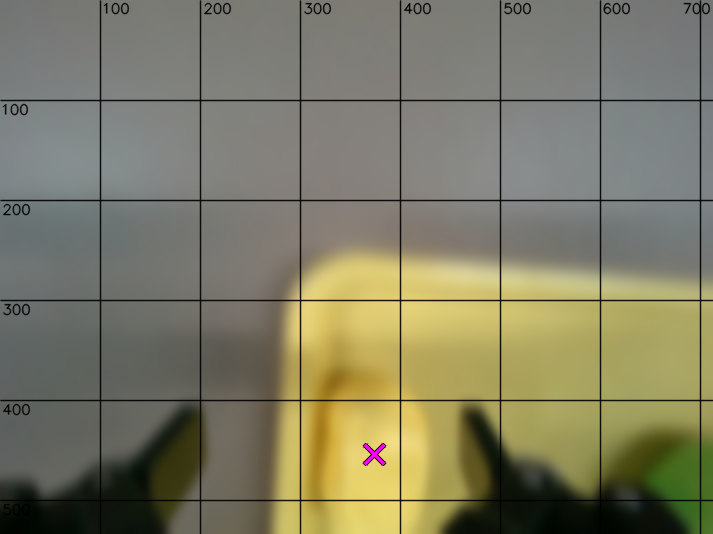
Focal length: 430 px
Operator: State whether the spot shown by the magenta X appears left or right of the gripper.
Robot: Right.
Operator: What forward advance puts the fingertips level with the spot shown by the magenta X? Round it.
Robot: About 7 centimeters.
